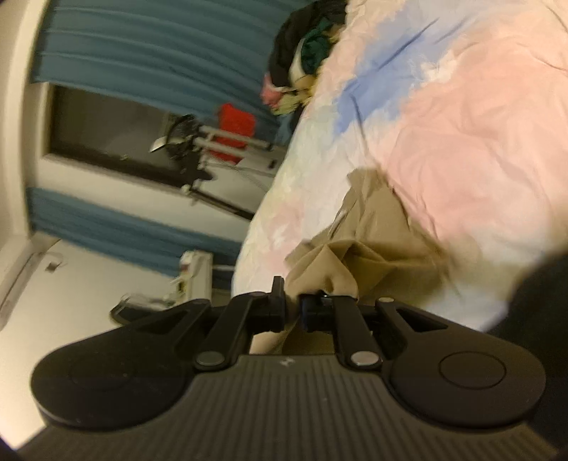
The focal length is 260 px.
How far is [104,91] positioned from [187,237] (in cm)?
143.8

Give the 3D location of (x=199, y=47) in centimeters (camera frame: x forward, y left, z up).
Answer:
(127.9, 54.4, 106.4)

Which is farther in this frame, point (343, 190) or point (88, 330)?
point (88, 330)

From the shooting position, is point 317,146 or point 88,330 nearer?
point 317,146

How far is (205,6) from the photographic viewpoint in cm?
111.2

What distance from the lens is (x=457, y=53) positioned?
0.808 ft

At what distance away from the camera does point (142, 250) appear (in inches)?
88.04

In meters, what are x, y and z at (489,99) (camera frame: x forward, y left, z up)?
(0.204, -0.221, 0.137)

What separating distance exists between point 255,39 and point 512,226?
5.378ft

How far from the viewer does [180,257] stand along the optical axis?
2341mm

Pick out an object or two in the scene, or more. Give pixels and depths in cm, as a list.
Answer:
- bedspread (471, 117): 22.8 cm

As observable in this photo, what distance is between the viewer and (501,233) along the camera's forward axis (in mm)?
183

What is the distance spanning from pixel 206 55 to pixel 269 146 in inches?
28.77

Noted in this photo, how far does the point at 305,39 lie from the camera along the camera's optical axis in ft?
3.325

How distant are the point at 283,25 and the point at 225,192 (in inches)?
52.15

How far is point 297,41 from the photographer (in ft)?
3.468

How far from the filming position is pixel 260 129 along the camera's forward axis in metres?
1.597

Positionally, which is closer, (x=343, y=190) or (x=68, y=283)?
(x=343, y=190)
